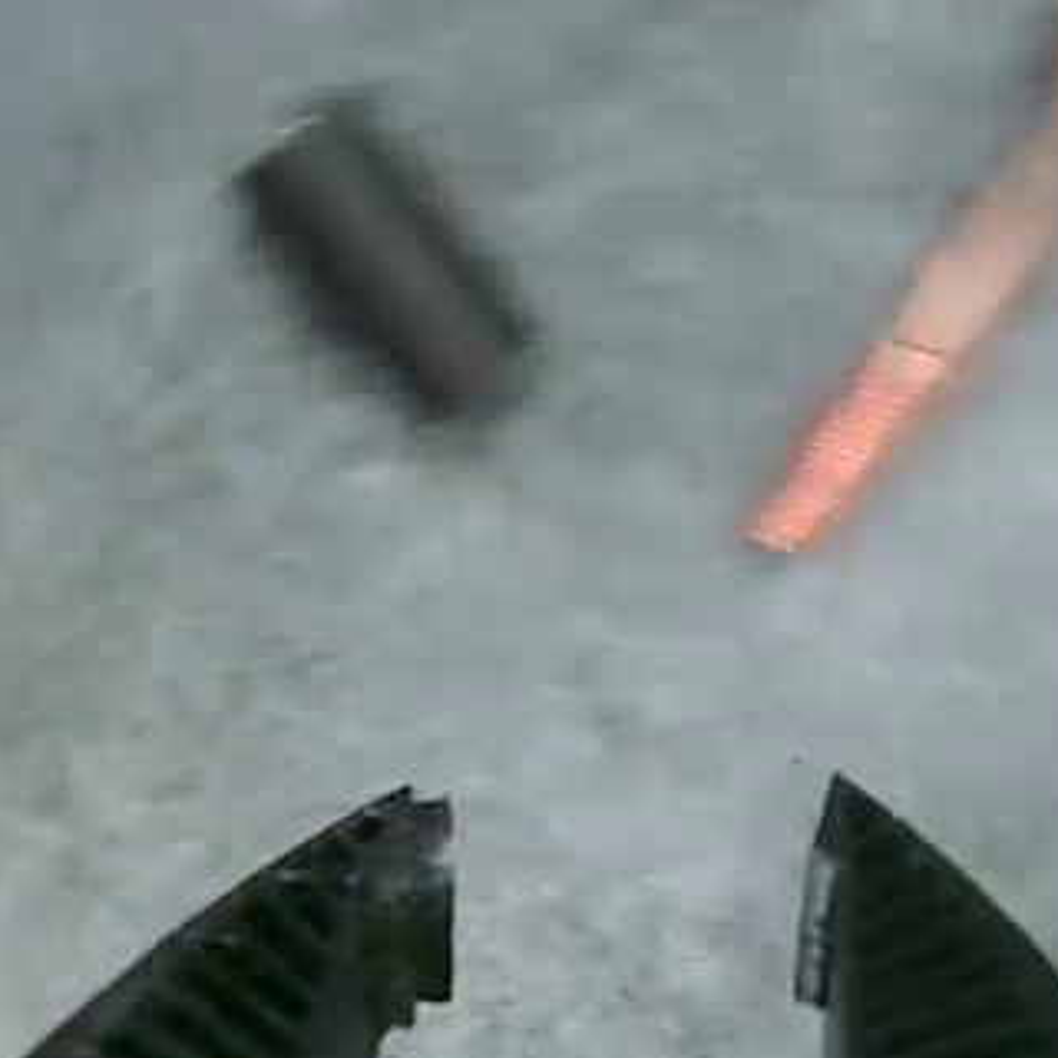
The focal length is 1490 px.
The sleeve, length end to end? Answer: 0.039 meters
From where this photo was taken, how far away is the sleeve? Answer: 0.168 meters
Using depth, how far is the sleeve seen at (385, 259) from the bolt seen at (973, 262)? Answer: 0.068 meters
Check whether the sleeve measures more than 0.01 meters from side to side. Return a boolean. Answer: true
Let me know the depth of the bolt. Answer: 0.173 meters
